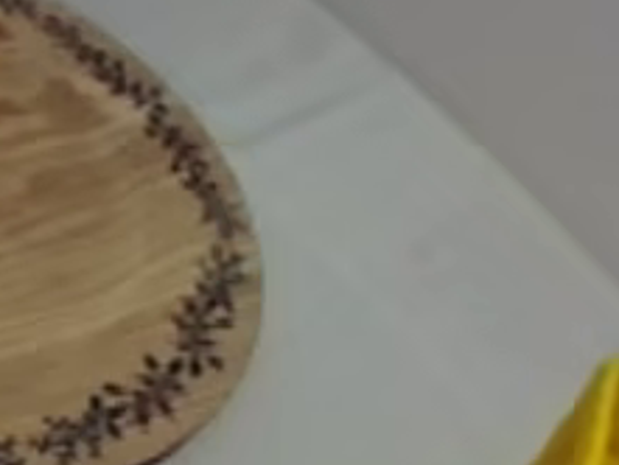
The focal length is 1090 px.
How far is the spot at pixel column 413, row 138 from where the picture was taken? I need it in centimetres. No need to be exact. 64 centimetres
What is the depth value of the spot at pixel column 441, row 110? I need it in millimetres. 684 millimetres
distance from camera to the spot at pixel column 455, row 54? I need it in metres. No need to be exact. 0.68 metres
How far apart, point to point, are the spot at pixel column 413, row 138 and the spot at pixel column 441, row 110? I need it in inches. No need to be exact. 2 inches
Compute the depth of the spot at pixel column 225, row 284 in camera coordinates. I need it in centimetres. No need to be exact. 43 centimetres
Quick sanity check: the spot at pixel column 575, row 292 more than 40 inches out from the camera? no
